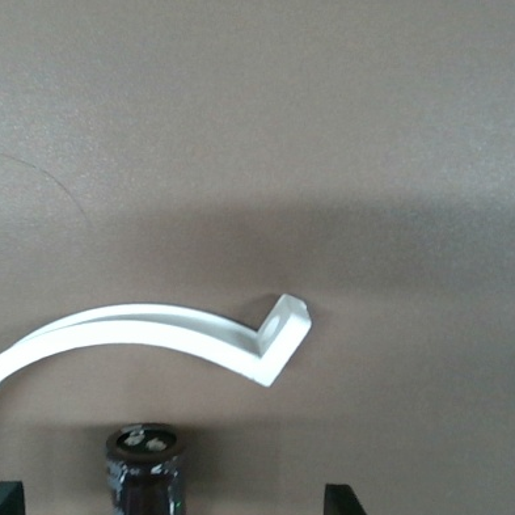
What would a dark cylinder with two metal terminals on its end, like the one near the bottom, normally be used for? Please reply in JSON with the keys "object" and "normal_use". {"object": "dark cylinder that looks like a capacitor", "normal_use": "storing electrical charge in a circuit"}
Hey, is the white curved strip located at (97, 342) within 10 cm of your fingertips right now? True or false? True.
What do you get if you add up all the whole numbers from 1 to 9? Forty-five
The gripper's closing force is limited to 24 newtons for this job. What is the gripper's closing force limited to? The closing force is limited to 24 newtons.
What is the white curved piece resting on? A plain greyish-brown surface
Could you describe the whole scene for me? A smooth greyish-brown surface fills most of the view, with soft shadows across it. A white curved piece with a bent end comes in from the left, and a dark cylinder stands near the bottom. Two black tips, probably the gripper's fingers, poke in at the bottom edge.
